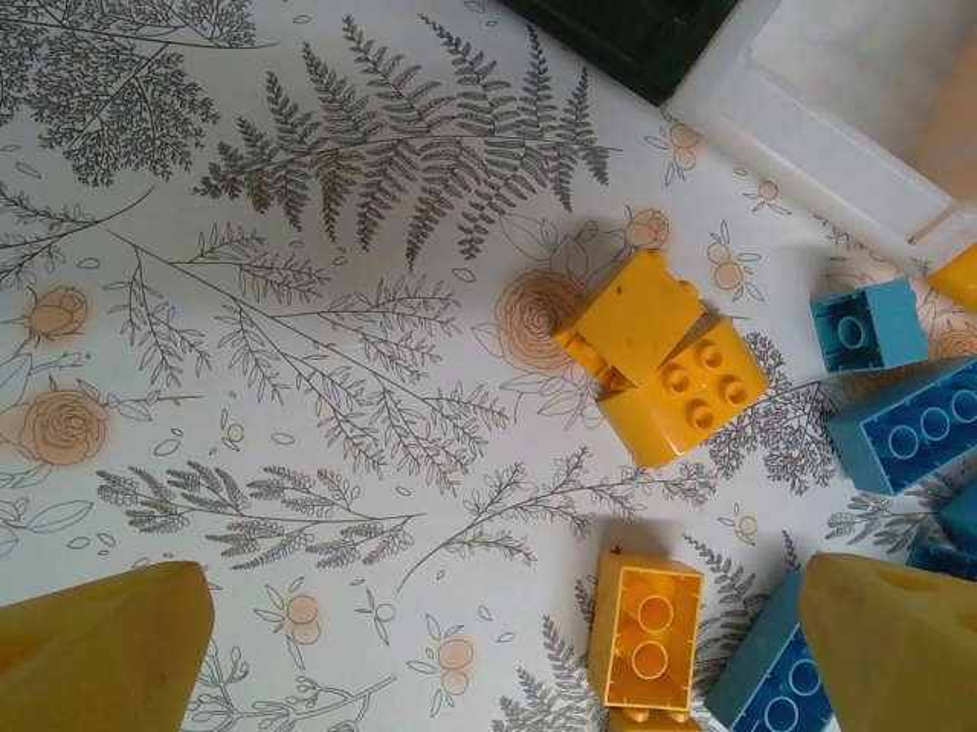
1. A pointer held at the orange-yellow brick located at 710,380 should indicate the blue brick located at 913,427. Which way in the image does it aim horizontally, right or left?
right
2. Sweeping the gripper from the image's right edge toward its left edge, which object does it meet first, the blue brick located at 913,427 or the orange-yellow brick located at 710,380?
the blue brick
